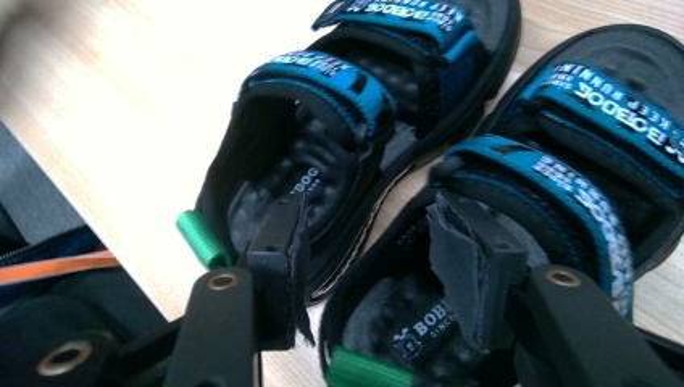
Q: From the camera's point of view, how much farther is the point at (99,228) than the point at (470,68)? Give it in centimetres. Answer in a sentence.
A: Seen from the camera, the point at (99,228) lies further off than the point at (470,68) by about 9.0 cm.
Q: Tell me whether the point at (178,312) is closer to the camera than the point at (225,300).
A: No
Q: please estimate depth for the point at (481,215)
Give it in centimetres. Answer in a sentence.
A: In this image, the depth of the point at (481,215) is roughly 8.4 cm.
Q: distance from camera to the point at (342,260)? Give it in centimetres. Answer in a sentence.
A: Along the camera's viewing axis, the point at (342,260) is 17.0 cm out.
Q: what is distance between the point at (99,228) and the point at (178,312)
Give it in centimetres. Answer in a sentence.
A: The distance of the point at (99,228) from the point at (178,312) is about 9.0 cm.
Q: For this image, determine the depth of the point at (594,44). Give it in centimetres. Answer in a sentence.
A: In camera coordinates, the point at (594,44) has a depth of 13.6 cm.
